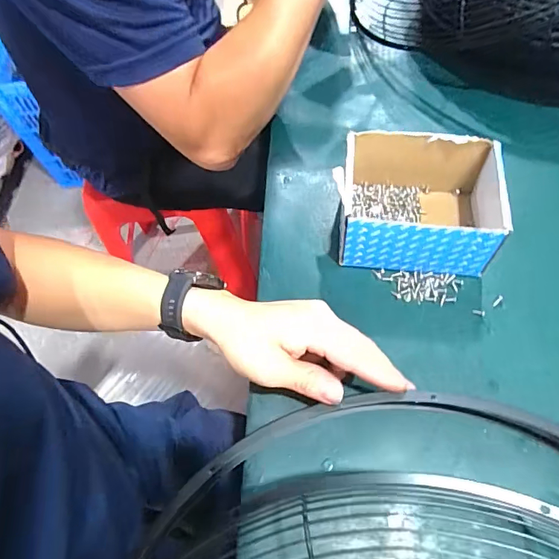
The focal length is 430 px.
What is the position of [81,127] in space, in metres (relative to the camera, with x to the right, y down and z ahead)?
(-0.319, -0.245, 0.684)

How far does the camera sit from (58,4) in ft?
1.310

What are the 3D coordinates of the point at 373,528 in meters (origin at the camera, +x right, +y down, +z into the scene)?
(0.068, 0.178, 0.305)

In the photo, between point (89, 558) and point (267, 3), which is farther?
point (267, 3)

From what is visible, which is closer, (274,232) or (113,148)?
(274,232)

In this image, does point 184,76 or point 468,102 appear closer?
point 184,76

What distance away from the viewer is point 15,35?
1.817 feet

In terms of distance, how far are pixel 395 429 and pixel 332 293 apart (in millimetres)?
130

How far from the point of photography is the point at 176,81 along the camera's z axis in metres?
0.450

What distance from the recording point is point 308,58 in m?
0.558

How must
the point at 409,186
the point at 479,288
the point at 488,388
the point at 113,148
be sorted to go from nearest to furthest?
the point at 488,388 < the point at 479,288 < the point at 409,186 < the point at 113,148

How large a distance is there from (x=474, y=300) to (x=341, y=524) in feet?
0.710

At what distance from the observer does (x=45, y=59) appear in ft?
1.879

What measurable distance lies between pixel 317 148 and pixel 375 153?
0.092m

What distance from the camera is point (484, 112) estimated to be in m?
0.495

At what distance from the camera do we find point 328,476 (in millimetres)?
324

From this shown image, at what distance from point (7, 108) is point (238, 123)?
1.083 m

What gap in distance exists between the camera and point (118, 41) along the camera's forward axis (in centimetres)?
41.5

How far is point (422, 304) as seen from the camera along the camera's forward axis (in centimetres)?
38.4

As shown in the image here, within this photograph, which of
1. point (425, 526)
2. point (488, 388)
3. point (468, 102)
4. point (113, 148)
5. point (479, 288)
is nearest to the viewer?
point (425, 526)

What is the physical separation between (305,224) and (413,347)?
0.160 m

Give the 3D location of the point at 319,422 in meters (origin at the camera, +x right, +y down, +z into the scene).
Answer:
(0.032, 0.115, 0.341)

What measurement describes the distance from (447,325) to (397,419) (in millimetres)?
96
